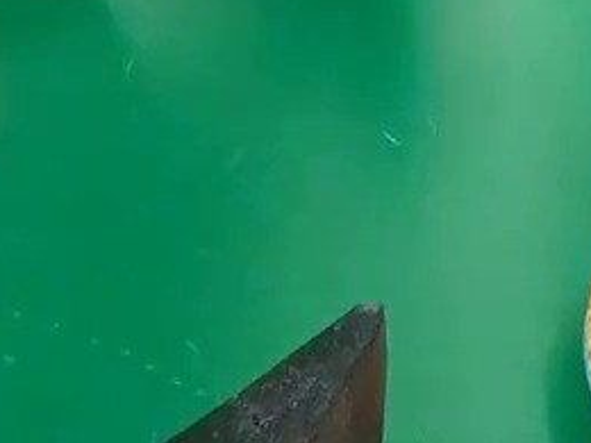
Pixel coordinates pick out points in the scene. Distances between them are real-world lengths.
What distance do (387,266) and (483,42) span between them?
5.38 inches

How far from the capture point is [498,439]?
27.3 cm

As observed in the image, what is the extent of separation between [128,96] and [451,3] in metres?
0.171

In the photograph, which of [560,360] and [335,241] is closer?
[560,360]

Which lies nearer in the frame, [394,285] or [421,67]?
[394,285]

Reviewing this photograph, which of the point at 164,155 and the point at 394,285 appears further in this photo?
the point at 164,155

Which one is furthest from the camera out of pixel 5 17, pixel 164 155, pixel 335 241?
pixel 5 17

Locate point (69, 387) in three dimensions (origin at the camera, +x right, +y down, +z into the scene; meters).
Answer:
(-0.086, 0.065, 0.309)

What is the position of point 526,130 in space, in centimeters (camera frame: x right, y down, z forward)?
(11.0, -4.4, 33.9)

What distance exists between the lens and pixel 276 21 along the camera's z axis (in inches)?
15.40

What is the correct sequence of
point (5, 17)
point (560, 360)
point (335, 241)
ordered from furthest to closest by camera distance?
point (5, 17) > point (335, 241) > point (560, 360)

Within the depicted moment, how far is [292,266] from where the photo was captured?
0.321 meters

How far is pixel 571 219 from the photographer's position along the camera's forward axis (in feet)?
1.025

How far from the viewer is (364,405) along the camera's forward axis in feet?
0.290

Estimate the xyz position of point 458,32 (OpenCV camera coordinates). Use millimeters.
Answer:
(85, -98, 373)

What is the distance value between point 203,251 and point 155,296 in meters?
0.027

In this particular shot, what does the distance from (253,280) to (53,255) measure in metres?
0.088

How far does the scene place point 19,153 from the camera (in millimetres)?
369

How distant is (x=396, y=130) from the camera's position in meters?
0.348

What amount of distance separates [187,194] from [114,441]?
110 mm

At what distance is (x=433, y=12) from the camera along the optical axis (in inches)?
15.01

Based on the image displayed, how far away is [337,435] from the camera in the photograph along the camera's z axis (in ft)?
0.246

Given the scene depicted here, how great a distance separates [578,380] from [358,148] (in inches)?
5.68
